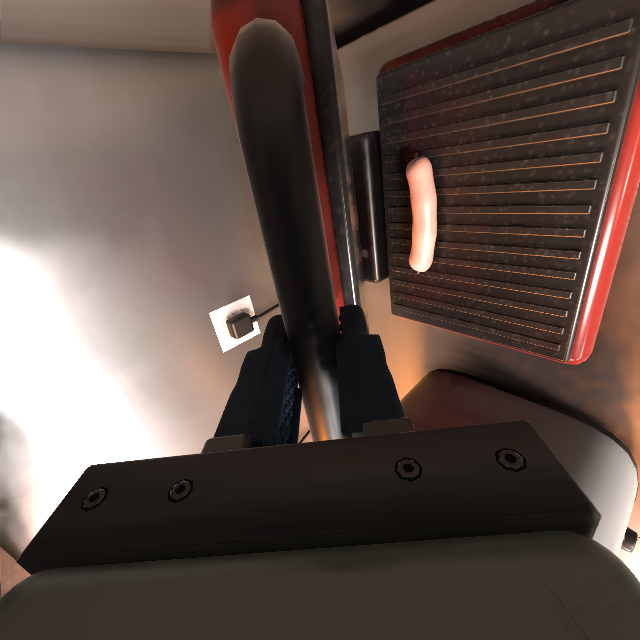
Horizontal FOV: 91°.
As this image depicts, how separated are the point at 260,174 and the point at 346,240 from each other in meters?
0.087

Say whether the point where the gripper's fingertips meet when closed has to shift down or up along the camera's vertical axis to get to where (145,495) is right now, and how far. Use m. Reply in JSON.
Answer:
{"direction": "down", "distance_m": 0.027}

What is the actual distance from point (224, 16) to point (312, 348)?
5.43 inches

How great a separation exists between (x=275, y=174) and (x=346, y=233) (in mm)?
85

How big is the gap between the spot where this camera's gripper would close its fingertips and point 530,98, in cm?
25.3

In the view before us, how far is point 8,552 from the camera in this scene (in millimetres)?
410

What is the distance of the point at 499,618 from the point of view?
37mm

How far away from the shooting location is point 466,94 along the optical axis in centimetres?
26.8

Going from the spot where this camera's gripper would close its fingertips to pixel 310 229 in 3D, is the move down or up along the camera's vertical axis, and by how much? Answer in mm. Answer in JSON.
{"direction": "up", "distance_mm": 37}

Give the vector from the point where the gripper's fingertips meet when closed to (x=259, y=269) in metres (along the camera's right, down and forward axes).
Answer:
(-0.107, -0.097, 0.405)

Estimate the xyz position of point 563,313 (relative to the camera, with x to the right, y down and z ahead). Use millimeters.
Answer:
(218, -6, 282)

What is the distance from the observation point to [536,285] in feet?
0.954

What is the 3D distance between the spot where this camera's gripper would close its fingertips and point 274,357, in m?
0.041

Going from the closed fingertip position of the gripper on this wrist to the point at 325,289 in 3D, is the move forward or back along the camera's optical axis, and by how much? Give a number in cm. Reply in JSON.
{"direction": "back", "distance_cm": 4.0}

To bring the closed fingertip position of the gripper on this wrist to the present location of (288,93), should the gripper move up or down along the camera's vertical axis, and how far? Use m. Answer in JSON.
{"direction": "up", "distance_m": 0.070}

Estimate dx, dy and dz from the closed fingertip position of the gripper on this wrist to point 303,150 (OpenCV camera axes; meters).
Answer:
(-0.004, -0.057, -0.060)

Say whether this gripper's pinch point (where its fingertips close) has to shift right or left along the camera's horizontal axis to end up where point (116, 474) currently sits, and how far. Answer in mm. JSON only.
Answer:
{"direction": "left", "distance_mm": 43}

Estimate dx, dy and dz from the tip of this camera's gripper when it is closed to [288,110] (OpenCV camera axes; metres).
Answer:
(-0.008, -0.066, -0.066)

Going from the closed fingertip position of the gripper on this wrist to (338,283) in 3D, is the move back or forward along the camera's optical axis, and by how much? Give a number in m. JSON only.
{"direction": "forward", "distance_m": 0.030}

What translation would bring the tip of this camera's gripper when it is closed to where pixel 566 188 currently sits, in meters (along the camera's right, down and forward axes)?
(0.191, -0.109, 0.090)
